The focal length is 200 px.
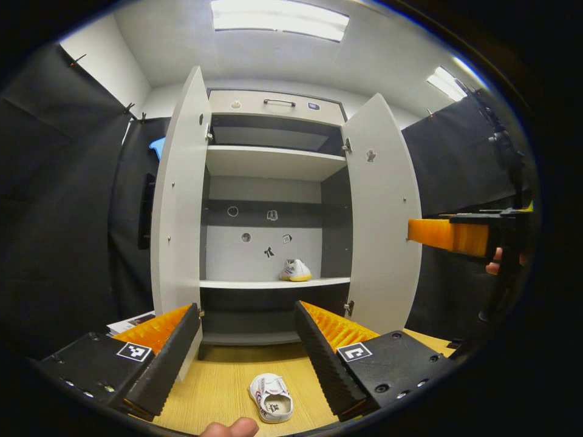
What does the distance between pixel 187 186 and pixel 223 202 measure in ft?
1.31

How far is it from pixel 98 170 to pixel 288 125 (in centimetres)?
87.3

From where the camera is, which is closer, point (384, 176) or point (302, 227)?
point (384, 176)

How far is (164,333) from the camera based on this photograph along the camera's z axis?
0.260 feet

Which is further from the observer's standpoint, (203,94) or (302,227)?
(302,227)

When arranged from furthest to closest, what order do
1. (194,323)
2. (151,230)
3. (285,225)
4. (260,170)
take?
(285,225) → (260,170) → (151,230) → (194,323)

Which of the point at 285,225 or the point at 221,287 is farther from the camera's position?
the point at 285,225

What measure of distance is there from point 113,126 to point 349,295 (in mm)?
1356

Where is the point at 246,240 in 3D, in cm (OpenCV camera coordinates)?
(-17.5, 10.1, 75.0)

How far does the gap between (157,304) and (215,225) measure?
1.788 feet

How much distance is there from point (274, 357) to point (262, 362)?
52 millimetres

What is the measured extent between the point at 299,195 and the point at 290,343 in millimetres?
704

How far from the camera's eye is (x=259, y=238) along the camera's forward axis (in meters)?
0.77

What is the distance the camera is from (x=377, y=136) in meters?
0.45

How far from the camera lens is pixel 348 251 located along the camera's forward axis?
2.029 feet

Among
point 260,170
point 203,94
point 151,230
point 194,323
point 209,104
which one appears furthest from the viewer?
point 260,170

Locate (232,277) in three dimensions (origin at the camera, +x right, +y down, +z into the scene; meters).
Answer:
(-0.229, 0.271, 0.717)

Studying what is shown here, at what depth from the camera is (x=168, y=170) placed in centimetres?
23.0

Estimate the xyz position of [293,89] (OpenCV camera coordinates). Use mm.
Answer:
(107, -1570, 1668)

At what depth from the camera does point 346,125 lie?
1.955ft

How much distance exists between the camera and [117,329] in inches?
12.07

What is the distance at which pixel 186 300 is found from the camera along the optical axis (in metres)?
0.31

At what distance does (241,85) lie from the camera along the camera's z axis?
59.07 inches
